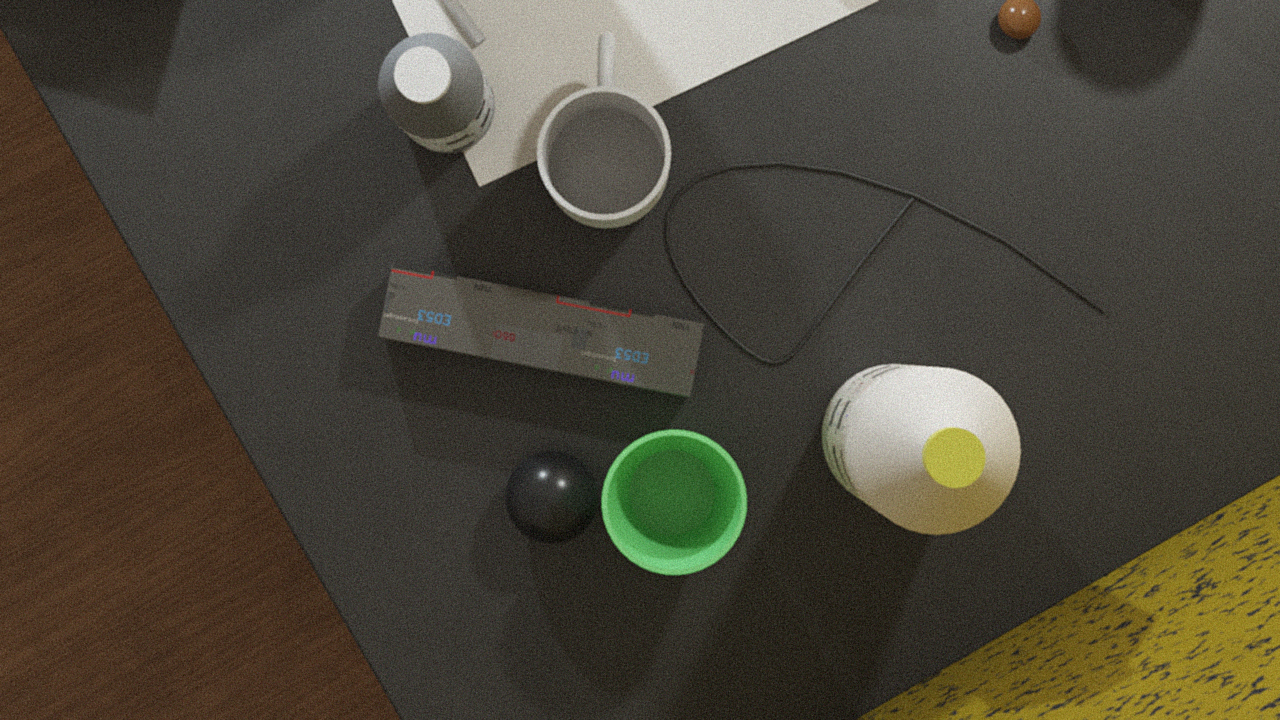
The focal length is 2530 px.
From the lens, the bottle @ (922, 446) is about 1.27 m away.
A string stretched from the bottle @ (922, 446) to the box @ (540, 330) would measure 0.33 m.
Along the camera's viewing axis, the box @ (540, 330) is 1.52 m out.
